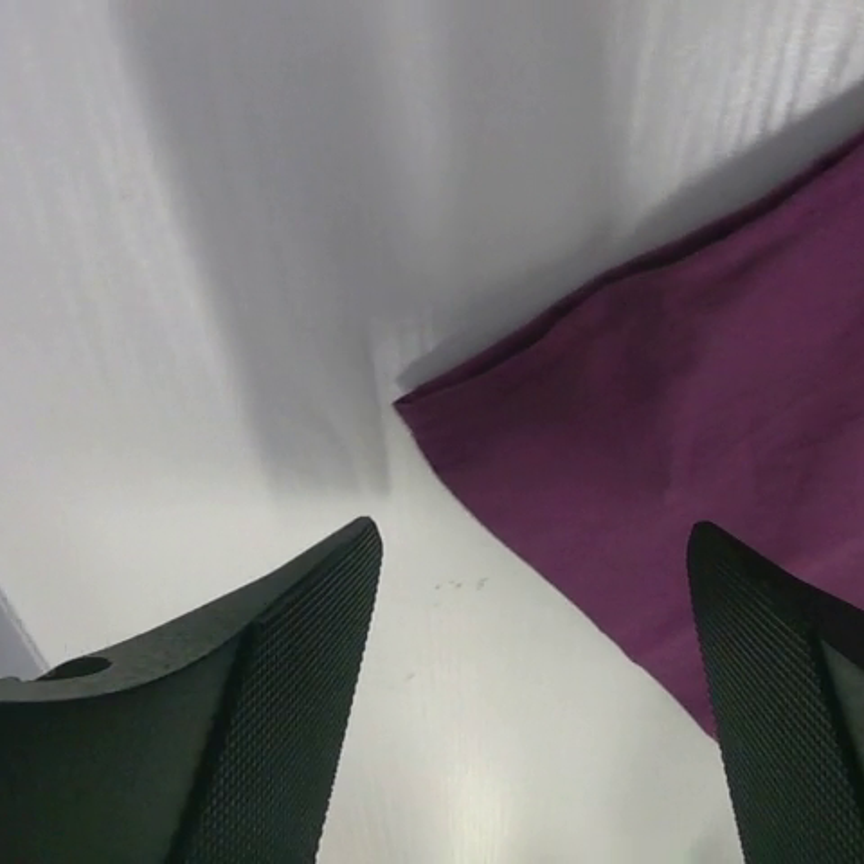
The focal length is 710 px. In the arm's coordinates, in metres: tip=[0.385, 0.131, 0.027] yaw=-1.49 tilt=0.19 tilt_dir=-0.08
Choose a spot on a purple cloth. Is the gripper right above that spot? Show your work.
Purple cloth: pixel (852, 377)
Going straight down, the gripper lands at: (531, 491)
Error right in the picture ≈ 0.066 m
Error up in the picture ≈ 0.030 m
Picture right, in the arm's axes = (cos(yaw), sin(yaw)) = (cos(-1.49), sin(-1.49)) = (0.081, -0.997)
Picture up, in the arm's axes = (-sin(yaw), cos(yaw)) = (0.997, 0.081)
Move = error right · picture right + error up · picture up = 0.066 · (0.081, -0.997) + 0.030 · (0.997, 0.081) = (0.035, -0.063) m
Target = tip + move = (0.385, 0.131) + (0.035, -0.063) = (0.420, 0.068) m
Length of the move = √(0.035² + (-0.063)²) = 0.072 m
Lined up (within 0.02 m)? 0.072 ≥ 0.02, so no
